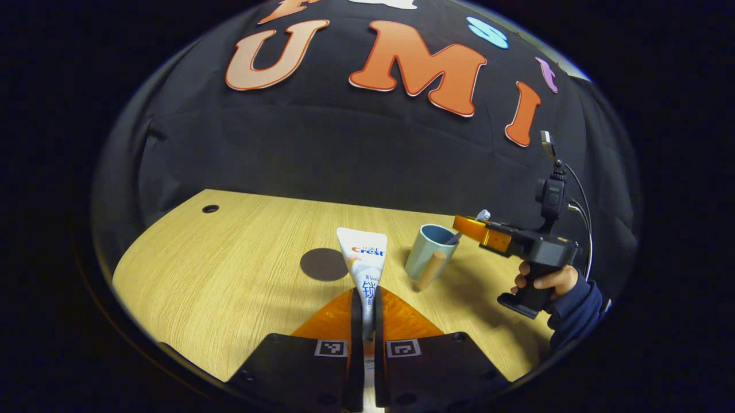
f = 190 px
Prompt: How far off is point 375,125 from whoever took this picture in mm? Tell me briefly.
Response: Point 375,125 sits about 538 mm away.

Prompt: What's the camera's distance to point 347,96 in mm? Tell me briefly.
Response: Close to 469 mm.

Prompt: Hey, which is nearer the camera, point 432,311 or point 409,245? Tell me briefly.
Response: Point 432,311 is nearer.

